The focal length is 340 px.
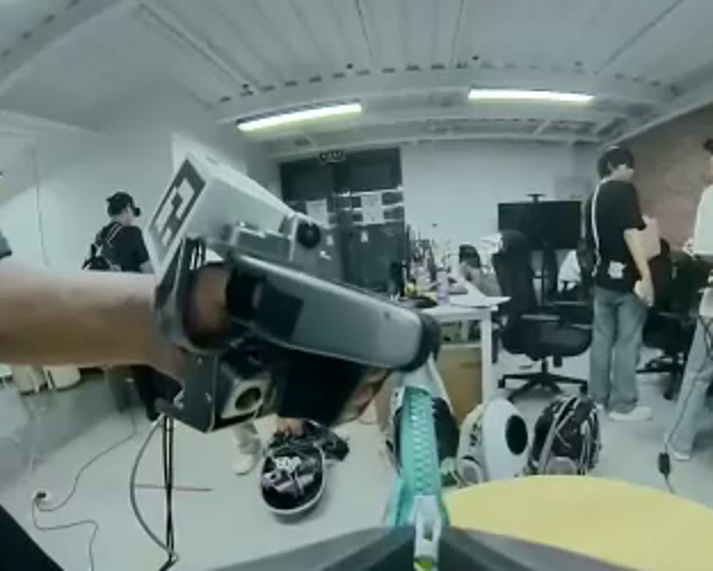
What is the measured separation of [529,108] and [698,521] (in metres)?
4.590

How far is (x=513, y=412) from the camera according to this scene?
134.5cm

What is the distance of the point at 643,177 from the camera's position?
11.339 ft

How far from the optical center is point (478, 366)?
1873 millimetres

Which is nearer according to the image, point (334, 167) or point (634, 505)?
point (634, 505)

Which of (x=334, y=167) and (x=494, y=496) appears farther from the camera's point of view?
(x=334, y=167)

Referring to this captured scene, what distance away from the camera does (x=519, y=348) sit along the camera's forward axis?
204.9 cm

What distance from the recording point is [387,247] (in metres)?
5.240

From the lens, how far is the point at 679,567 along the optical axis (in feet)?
0.650

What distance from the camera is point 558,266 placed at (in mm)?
4300

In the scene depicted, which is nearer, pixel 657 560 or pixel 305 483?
pixel 657 560

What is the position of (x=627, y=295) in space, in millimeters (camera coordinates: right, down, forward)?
(1621, -2, 1708)

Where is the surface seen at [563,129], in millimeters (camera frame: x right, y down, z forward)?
(2733, -2306, 4196)

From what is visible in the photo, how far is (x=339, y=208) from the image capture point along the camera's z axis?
210.06 inches

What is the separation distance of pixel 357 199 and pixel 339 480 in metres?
4.287

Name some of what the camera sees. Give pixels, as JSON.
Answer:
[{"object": "slider", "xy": [426, 533]}]

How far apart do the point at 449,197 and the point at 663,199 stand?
2.824 m

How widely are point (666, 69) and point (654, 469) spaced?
377.5cm
